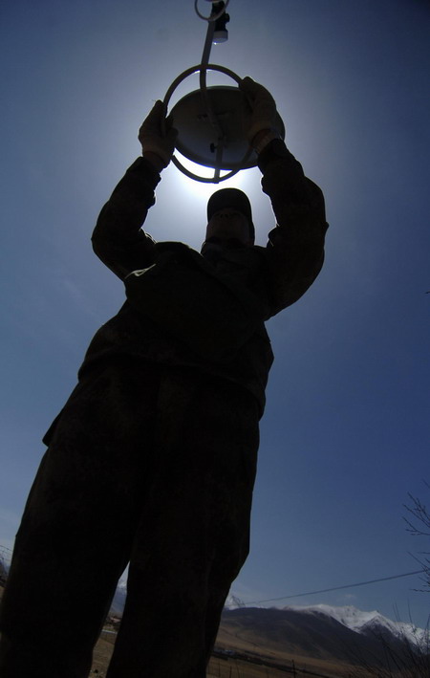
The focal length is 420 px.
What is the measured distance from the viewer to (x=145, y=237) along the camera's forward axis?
2.20 m

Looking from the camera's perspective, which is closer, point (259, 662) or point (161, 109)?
point (161, 109)

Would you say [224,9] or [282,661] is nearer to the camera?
[224,9]

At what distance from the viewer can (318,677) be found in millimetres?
24125

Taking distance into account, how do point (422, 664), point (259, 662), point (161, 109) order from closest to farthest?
1. point (161, 109)
2. point (422, 664)
3. point (259, 662)

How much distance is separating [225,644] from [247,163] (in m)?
61.2

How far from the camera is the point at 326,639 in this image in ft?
245

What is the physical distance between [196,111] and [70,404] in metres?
2.18

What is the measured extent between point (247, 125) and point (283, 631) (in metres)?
94.6

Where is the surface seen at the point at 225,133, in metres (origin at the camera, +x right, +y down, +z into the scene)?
(0.08, -1.43, 2.91)

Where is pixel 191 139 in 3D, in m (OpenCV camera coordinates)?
(-0.16, -1.39, 2.92)

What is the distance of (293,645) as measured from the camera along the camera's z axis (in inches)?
2719

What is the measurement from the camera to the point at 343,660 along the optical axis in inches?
256

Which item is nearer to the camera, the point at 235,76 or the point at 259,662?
the point at 235,76

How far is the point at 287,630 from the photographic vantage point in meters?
78.7

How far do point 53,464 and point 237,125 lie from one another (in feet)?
8.15

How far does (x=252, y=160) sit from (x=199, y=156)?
15.1 inches

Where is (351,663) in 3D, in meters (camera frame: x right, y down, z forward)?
(1.78, 4.24, 5.49)

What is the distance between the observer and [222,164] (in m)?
2.97

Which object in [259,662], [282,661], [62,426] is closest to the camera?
[62,426]

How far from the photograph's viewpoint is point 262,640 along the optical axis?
227 feet

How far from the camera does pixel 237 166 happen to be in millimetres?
2928

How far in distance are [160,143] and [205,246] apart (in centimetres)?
64
